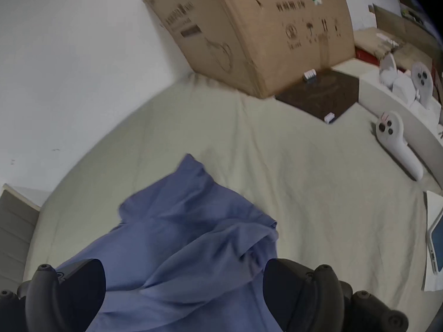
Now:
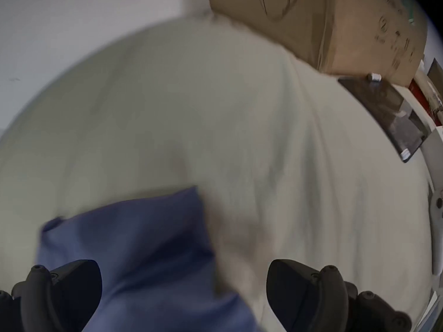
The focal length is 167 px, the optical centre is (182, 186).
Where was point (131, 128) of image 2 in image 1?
[169, 165]
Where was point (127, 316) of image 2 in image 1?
[178, 238]
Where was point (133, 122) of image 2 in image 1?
[169, 162]
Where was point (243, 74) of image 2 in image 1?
[217, 124]
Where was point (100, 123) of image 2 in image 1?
[151, 167]
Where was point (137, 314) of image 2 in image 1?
[183, 234]
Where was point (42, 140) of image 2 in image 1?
[109, 185]
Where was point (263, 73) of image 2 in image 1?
[227, 119]
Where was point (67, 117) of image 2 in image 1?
[126, 169]
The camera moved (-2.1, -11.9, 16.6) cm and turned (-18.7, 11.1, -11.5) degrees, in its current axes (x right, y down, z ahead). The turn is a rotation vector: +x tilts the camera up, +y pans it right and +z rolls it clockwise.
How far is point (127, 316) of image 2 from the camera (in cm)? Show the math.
Match in image 1: (178, 238)
Lens distortion: too large to triangulate
Depth ~ 10.8 cm
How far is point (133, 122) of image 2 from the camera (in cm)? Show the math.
Match in image 1: (169, 162)
Lens distortion: too large to triangulate
Depth ~ 18.6 cm
